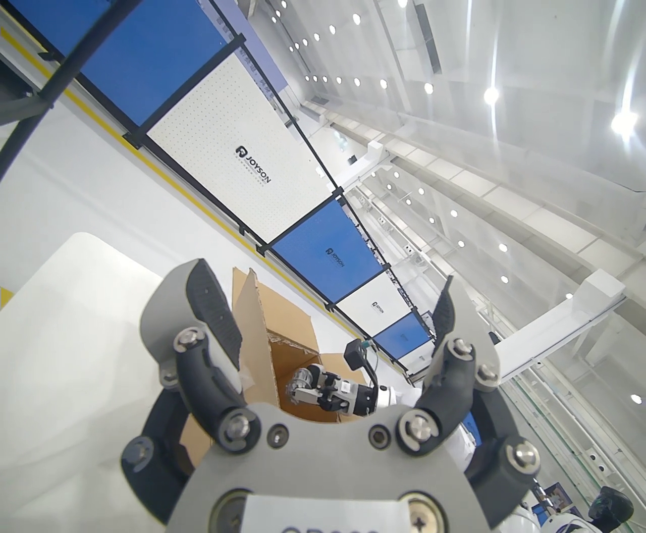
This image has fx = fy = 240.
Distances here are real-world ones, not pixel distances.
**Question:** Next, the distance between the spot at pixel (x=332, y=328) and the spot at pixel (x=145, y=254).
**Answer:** 256 centimeters

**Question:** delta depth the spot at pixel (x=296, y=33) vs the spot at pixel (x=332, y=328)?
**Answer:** 520 centimeters

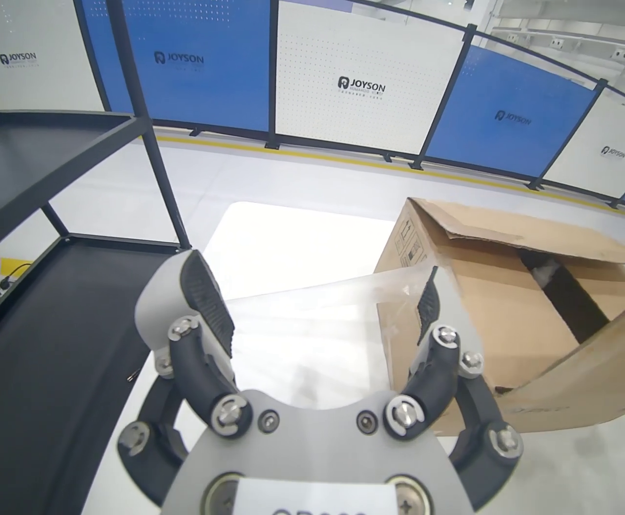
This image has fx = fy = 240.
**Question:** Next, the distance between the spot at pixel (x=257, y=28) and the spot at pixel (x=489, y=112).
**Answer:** 211 centimeters

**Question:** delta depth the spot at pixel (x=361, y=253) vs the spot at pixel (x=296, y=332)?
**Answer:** 13 centimeters

